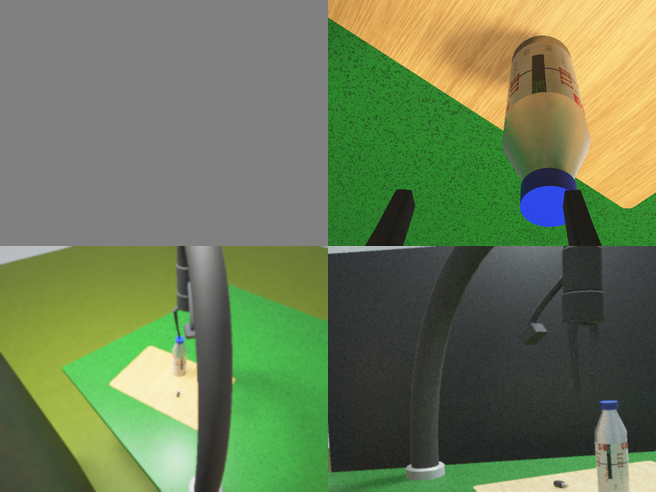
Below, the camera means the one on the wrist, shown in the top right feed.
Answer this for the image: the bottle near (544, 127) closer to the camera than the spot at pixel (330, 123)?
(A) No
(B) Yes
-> B
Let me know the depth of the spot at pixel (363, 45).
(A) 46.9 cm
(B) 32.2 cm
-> B
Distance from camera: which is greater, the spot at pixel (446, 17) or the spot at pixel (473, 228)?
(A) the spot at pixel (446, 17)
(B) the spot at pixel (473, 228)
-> B
